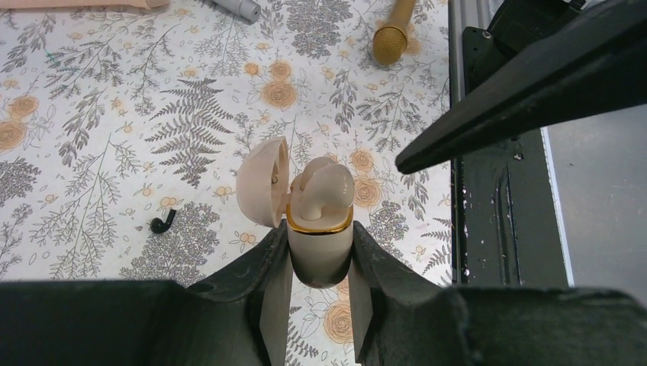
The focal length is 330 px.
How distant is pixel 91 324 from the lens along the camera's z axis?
0.102 ft

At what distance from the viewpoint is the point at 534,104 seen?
7.4 centimetres

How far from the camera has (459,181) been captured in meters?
0.411

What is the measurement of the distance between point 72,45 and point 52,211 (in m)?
0.235

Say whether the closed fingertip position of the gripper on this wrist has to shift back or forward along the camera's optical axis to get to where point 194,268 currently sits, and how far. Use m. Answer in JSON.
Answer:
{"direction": "forward", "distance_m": 0.183}

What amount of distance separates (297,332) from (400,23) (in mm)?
419

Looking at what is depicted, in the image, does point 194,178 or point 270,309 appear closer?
point 270,309

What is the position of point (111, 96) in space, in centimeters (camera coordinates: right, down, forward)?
(-26.6, -11.2, 40.3)

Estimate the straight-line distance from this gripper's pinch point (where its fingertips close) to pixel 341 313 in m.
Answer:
0.214

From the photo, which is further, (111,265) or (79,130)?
(79,130)

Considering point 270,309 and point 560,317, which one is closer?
point 560,317

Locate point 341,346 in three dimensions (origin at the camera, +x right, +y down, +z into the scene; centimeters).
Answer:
(1.6, 15.6, 31.9)

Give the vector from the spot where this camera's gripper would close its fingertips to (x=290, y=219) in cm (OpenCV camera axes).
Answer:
(-0.9, -0.8, -4.4)

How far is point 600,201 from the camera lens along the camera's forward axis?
42.1 centimetres

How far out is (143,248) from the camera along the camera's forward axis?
33.5cm

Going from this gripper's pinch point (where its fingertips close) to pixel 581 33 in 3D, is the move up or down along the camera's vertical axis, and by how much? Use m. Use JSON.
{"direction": "up", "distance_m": 0.054}

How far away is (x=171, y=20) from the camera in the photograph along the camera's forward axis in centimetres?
46.5

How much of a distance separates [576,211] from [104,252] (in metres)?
0.548

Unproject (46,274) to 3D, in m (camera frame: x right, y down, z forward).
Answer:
(-0.270, 0.086, 0.314)

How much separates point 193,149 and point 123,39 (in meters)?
0.204

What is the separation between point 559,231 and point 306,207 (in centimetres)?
41.6

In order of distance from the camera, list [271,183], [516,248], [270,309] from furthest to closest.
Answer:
1. [516,248]
2. [271,183]
3. [270,309]

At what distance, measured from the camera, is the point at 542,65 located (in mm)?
78

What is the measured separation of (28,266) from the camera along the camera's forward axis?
0.315 meters

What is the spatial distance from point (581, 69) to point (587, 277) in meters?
0.418

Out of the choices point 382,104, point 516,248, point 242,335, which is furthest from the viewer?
point 382,104

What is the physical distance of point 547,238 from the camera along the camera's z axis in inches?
15.32
